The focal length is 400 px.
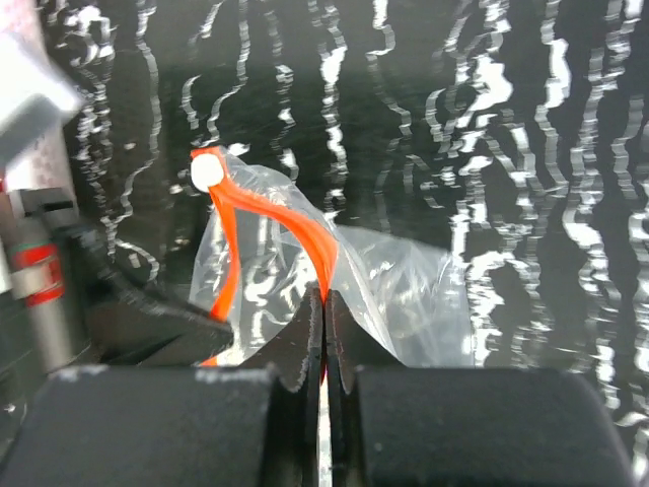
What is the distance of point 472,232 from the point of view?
314mm

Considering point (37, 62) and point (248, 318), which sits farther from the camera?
point (248, 318)

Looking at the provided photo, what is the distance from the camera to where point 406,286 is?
0.315m

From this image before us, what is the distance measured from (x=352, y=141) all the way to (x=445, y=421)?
294 mm

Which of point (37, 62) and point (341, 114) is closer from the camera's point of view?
point (37, 62)

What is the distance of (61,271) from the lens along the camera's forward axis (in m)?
0.139

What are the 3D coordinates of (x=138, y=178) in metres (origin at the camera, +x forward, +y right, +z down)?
(0.307, -0.148, -0.054)

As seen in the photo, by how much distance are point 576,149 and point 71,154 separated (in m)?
0.397

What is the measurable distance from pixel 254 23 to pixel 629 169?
1.042 ft

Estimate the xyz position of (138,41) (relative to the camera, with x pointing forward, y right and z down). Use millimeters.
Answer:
(302, -146, -159)

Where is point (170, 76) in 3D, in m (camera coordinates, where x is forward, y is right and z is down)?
(0.304, -0.122, -0.132)

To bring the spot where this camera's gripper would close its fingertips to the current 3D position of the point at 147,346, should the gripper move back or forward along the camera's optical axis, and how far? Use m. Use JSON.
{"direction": "forward", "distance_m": 0.041}

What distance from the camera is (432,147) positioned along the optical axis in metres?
0.310

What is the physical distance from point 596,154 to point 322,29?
0.779 ft

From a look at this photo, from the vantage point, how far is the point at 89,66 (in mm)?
303

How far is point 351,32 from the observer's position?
0.305 m

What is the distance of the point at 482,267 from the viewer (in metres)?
0.315

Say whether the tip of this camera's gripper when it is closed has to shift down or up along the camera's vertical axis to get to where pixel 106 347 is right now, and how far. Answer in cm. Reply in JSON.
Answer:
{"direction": "down", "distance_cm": 2.5}

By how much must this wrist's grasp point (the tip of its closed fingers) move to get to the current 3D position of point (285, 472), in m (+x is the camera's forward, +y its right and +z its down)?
(-0.097, -0.004, 0.011)

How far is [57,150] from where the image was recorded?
0.301 metres

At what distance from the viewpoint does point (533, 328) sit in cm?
31.9

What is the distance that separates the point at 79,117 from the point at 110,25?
7.4 centimetres

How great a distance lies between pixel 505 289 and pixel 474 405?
1.027 feet

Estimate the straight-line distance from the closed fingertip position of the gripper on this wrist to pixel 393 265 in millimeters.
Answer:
173
